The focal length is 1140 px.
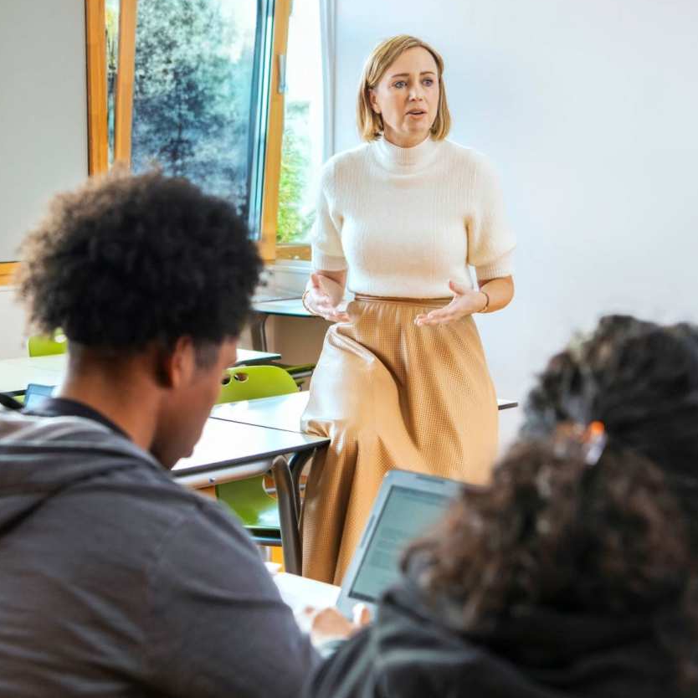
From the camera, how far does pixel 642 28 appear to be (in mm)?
4706

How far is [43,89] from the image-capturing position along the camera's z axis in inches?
190

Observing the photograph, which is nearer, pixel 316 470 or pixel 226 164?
pixel 316 470

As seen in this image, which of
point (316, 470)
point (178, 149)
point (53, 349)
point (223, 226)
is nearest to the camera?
point (223, 226)

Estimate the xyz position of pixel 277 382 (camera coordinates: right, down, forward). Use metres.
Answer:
(-0.23, 0.11, 3.68)

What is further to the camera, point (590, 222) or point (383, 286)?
point (590, 222)

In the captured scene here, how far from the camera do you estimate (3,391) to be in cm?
344

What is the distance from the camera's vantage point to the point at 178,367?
1.31 metres

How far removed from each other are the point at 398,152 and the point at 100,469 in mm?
2299

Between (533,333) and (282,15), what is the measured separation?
2.02 meters

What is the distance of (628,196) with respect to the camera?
4827 mm

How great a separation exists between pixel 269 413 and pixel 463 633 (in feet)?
8.15

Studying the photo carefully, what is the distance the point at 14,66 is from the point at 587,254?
254 cm

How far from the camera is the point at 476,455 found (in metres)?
3.22

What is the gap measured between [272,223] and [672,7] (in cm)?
233

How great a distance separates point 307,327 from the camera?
601cm

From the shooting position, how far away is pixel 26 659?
1.13 meters

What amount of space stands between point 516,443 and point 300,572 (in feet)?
7.38

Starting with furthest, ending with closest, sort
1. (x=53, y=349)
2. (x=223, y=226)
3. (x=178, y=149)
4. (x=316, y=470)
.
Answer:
(x=178, y=149) → (x=53, y=349) → (x=316, y=470) → (x=223, y=226)

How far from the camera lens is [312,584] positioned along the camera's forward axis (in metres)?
1.81

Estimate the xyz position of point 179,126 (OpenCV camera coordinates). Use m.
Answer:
(-0.81, -1.06, 5.49)

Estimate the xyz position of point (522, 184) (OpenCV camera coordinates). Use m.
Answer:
(0.79, -0.75, 5.20)

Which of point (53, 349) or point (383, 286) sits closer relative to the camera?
point (383, 286)
